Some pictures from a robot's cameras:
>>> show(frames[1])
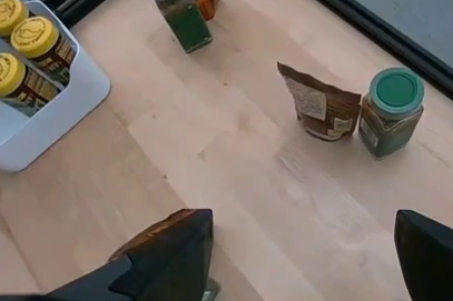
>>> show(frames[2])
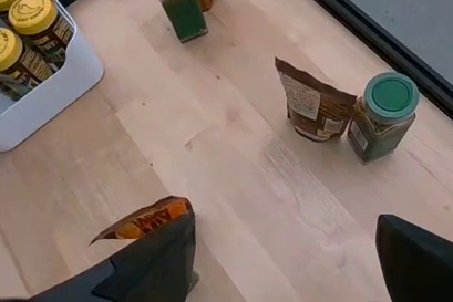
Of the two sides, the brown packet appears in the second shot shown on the right.
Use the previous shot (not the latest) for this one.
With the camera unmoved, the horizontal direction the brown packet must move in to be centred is left.
